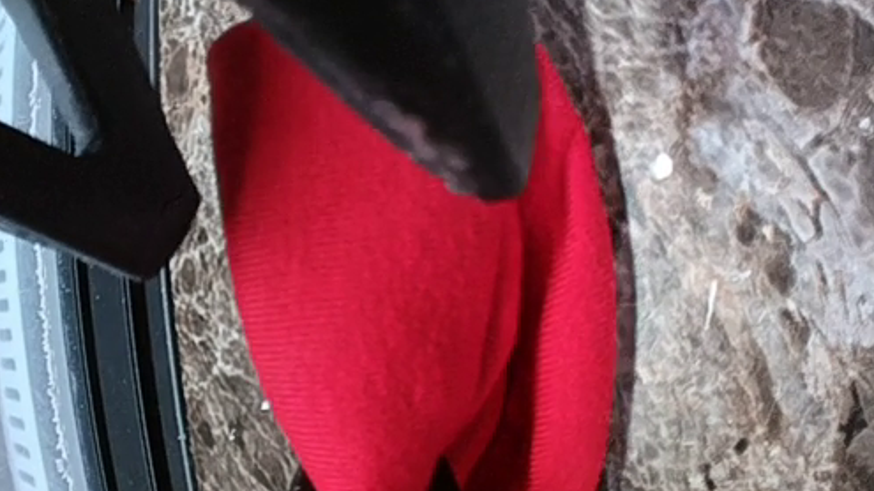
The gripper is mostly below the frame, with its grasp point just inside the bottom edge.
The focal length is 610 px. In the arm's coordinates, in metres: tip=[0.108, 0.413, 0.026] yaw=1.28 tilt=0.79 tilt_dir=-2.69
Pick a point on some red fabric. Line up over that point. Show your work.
Red fabric: pixel (428, 324)
Going straight down, the gripper lands at: (436, 453)
Offset right in the picture ≈ 0.012 m
Offset up in the picture ≈ 0.026 m
Picture right, in the arm's axes = (cos(yaw), sin(yaw)) = (cos(1.28), sin(1.28)) = (0.287, 0.958)
Picture up, in the arm's axes = (-sin(yaw), cos(yaw)) = (-0.958, 0.287)
Move = offset right × picture right + offset up × picture up = 0.012 × (0.287, 0.958) + 0.026 × (-0.958, 0.287) = (-0.021, 0.019) m
New position = tip + move = (0.108, 0.413) + (-0.021, 0.019) = (0.087, 0.432) m
Distance to move = √((-0.021)² + 0.019²) = 0.028 m
Lined up already (within 0.02 m)? 0.028 ≥ 0.02, so no
